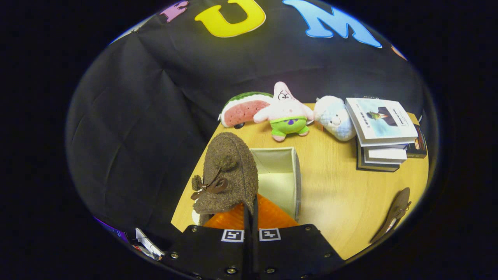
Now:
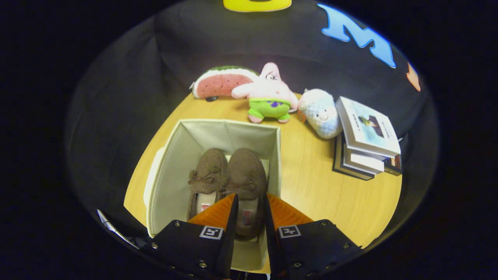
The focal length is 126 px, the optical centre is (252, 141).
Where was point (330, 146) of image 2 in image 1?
[351, 147]
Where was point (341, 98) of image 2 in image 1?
[347, 99]
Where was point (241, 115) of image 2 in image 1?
[267, 136]
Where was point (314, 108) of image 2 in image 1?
[327, 116]
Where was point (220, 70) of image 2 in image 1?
[239, 100]
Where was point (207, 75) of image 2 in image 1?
[229, 106]
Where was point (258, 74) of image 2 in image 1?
[272, 95]
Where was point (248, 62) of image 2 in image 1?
[260, 85]
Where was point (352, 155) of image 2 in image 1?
[370, 152]
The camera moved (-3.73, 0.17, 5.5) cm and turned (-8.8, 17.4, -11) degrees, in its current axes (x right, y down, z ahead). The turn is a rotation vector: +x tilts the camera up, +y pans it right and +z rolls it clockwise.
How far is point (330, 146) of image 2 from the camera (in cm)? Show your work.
Match in image 1: (351, 147)
Lens distortion: too large to triangulate
Depth ~ 34.6 cm
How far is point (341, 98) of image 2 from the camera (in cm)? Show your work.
Match in image 1: (347, 99)
Lens distortion: too large to triangulate
Depth ~ 27.5 cm
